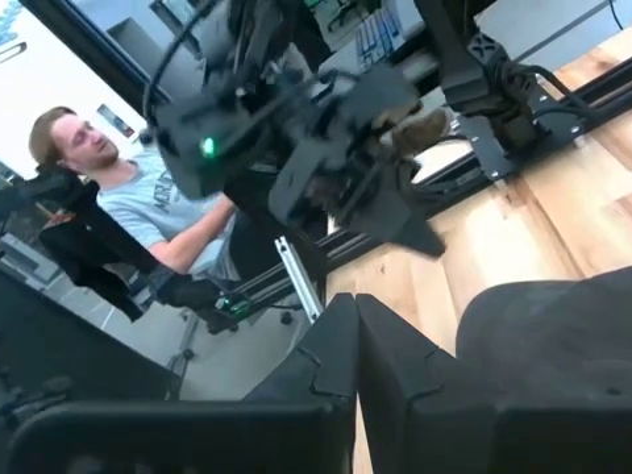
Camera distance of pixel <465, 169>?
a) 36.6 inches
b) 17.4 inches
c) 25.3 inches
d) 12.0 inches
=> c
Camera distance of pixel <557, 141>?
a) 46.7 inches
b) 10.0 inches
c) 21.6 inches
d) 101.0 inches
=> c
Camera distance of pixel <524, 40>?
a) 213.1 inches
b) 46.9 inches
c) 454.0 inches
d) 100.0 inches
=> d
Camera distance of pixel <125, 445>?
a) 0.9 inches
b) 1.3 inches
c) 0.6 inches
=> b
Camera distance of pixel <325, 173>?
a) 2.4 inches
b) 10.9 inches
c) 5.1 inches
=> b
